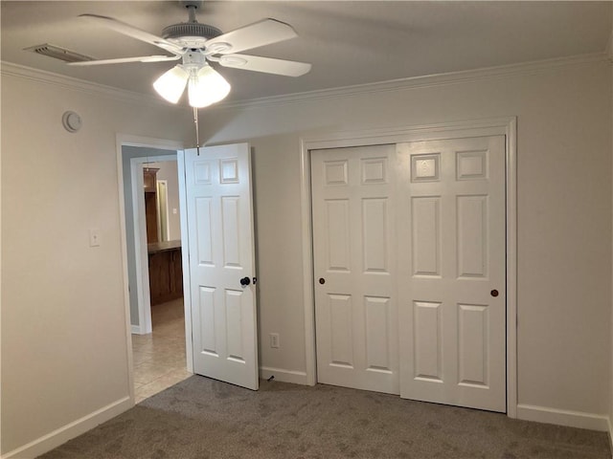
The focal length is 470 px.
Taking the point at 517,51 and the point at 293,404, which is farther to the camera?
the point at 293,404

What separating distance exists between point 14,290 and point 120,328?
0.87 meters

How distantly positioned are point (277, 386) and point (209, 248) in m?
1.29

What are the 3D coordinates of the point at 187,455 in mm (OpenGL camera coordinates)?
(-733, -1393, -2898)

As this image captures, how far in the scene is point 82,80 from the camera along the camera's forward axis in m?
3.13

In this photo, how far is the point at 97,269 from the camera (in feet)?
10.9

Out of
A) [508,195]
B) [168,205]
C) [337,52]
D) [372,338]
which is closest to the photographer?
[337,52]

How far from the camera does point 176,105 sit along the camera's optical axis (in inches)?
159

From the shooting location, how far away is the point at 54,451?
117 inches

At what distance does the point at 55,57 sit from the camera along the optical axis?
2605 millimetres

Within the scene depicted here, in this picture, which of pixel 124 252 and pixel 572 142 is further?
pixel 124 252

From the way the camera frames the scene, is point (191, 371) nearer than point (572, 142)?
No

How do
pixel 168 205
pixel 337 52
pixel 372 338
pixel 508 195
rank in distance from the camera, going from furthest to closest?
pixel 168 205, pixel 372 338, pixel 508 195, pixel 337 52

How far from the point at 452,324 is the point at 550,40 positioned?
1.94 m

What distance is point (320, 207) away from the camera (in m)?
3.82

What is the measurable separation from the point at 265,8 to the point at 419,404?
2875 mm

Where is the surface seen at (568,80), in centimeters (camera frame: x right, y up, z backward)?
(165, 94, -298)

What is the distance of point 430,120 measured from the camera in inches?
133

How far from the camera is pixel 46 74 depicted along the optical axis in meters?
2.92

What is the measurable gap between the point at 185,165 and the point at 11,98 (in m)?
1.52

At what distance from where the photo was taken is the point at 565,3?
205cm

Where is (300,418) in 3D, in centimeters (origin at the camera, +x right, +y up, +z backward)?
(-4, -133, -332)

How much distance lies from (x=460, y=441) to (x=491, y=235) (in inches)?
53.5
